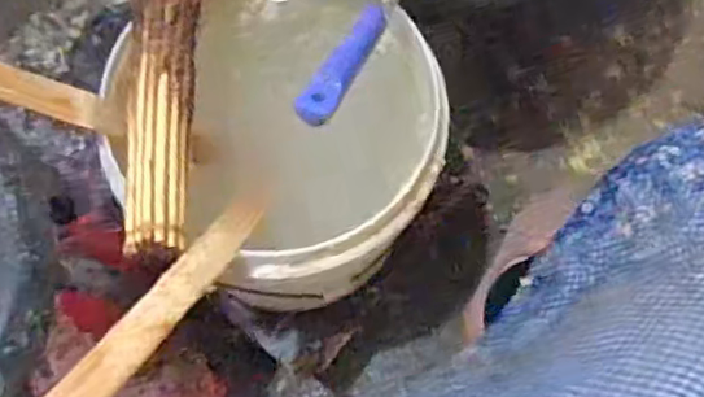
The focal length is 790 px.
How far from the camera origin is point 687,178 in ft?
1.84

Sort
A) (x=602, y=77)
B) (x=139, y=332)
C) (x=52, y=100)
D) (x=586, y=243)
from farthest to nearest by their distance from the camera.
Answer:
(x=602, y=77) → (x=586, y=243) → (x=52, y=100) → (x=139, y=332)

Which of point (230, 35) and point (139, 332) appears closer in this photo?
point (139, 332)

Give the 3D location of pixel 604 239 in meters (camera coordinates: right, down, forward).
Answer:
(0.197, 0.031, 0.602)

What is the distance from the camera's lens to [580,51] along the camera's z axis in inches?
41.56

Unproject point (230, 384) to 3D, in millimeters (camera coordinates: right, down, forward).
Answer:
(-135, 207, 911)

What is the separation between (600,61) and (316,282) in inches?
22.92

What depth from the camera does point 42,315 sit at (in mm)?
468

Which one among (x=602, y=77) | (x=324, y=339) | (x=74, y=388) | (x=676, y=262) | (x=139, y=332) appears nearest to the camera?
(x=74, y=388)

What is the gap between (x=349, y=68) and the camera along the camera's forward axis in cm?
50.1

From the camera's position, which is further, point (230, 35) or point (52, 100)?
point (230, 35)

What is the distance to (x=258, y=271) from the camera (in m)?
0.57

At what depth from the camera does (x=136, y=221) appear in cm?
51.7

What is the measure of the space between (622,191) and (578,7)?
50.4 cm

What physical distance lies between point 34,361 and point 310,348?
360 mm

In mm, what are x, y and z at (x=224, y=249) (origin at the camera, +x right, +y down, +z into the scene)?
(-83, 33, 533)

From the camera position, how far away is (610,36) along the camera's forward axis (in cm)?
105.8

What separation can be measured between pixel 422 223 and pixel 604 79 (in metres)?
0.38

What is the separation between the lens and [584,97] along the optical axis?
1.06 m

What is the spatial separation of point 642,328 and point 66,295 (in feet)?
1.11

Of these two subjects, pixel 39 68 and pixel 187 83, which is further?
pixel 39 68

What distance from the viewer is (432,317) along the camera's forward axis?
88.2 cm

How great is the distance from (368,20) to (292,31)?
0.16m
